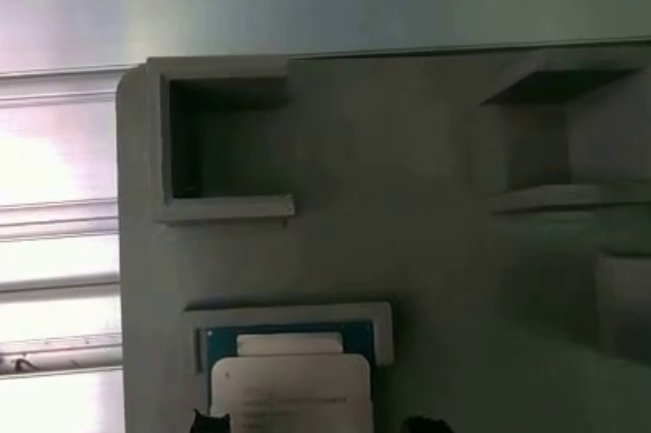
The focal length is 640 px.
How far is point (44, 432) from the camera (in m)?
0.19
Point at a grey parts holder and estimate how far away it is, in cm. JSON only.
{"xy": [574, 133], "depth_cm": 18.9}
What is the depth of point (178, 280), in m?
0.18
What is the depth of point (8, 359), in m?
0.19
